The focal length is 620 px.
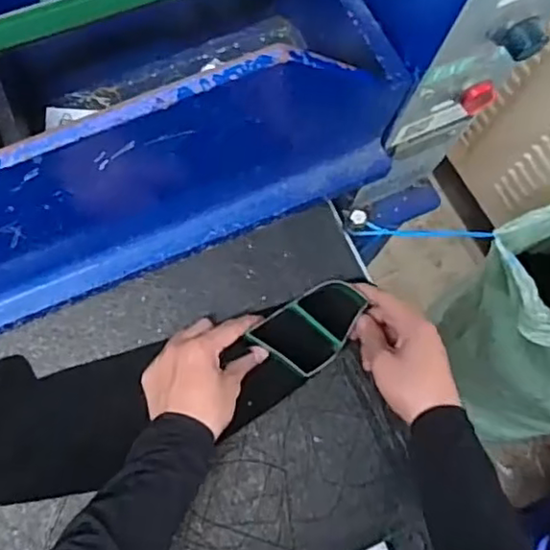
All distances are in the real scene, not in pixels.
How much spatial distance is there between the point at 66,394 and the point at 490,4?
0.480 m

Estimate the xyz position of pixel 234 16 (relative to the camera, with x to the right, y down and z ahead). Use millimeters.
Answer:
(-38, -238, 552)

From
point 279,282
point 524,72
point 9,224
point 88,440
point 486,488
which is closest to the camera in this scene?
point 9,224

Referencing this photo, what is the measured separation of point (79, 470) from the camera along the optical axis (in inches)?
22.68

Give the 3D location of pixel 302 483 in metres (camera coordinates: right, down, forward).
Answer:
(0.021, 0.188, 0.603)

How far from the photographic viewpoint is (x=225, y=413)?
1.830 feet

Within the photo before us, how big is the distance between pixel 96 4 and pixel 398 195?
0.450m

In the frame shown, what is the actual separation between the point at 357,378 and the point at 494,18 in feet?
1.161

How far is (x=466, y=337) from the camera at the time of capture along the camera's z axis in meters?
1.197

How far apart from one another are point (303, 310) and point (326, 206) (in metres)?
0.128

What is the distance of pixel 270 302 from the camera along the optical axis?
0.645 metres

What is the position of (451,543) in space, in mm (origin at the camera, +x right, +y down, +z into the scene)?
(127, 198, 511)

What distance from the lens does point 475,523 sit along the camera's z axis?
499mm

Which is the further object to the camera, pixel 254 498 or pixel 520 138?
pixel 520 138

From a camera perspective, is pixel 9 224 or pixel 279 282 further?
pixel 279 282

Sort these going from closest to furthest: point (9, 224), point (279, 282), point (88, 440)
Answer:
point (9, 224)
point (88, 440)
point (279, 282)

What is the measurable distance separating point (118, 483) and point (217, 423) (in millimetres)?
96

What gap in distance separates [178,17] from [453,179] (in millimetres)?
1208

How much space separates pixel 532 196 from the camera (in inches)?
56.03

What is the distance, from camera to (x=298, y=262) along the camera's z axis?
0.654 m

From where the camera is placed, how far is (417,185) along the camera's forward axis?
0.720 m

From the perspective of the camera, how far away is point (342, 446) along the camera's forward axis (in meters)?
0.617

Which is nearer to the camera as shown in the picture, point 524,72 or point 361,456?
point 361,456
